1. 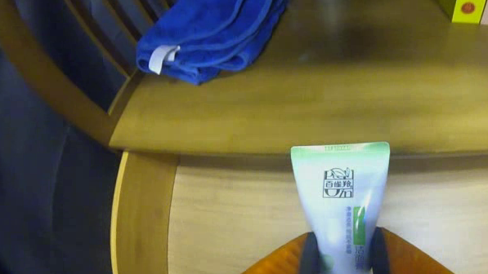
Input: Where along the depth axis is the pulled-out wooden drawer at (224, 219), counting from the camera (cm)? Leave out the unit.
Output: 39.3
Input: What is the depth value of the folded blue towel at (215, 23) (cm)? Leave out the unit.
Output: 29.8
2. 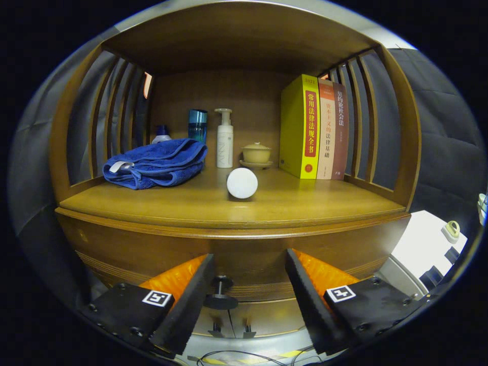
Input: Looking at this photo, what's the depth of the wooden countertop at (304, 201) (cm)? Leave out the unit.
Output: 22.0
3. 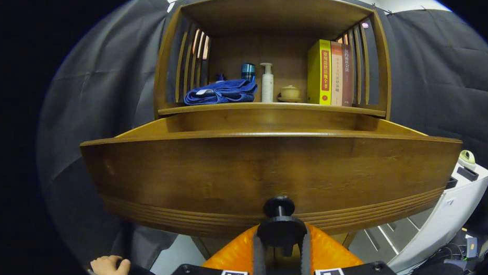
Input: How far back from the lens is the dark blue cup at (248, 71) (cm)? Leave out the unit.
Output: 68.5
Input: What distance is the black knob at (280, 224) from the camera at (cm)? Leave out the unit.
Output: 11.0
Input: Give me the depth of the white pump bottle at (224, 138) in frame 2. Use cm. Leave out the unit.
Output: 49.5
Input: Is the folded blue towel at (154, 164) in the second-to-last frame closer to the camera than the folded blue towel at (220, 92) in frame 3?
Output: Yes.
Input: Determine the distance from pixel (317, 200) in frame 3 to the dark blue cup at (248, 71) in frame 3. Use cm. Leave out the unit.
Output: 67.0
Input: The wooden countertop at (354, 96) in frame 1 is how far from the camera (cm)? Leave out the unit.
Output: 25.1
